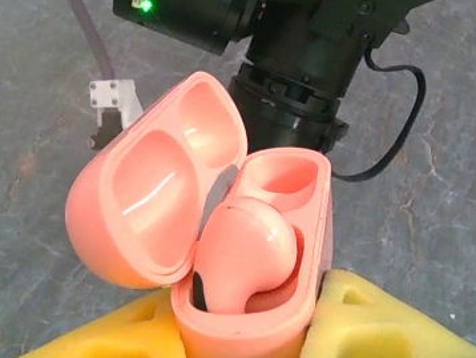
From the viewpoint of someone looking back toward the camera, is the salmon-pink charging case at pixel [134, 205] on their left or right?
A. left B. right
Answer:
B.
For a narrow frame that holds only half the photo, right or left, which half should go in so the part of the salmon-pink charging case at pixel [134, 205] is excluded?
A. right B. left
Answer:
A.
